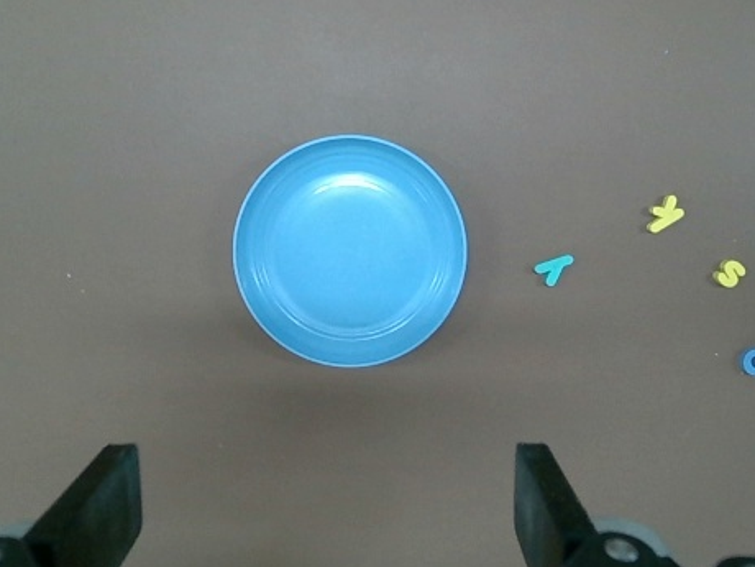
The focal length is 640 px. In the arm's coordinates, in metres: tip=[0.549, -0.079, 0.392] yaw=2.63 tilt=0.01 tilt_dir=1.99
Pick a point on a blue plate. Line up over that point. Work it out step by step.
Blue plate: pixel (352, 234)
Going straight down, the gripper lands at: (355, 245)
Offset right in the picture: about -0.002 m
Offset up in the picture: about 0.010 m
Picture right, in the arm's axes = (cos(yaw), sin(yaw)) = (cos(2.63), sin(2.63)) = (-0.872, 0.490)
Picture up, in the arm's axes = (-sin(yaw), cos(yaw)) = (-0.490, -0.872)
Move = offset right * picture right + offset up * picture up = -0.002 * (-0.872, 0.490) + 0.010 * (-0.490, -0.872) = (-0.003, -0.010) m
Goal = tip + move = (0.549, -0.079) + (-0.003, -0.010) = (0.546, -0.089) m
Distance to move = sqrt((-0.003)^2 + (-0.010)^2) = 0.010 m
Lined up to begin with (within 0.02 m)? 0.010 < 0.02, so yes
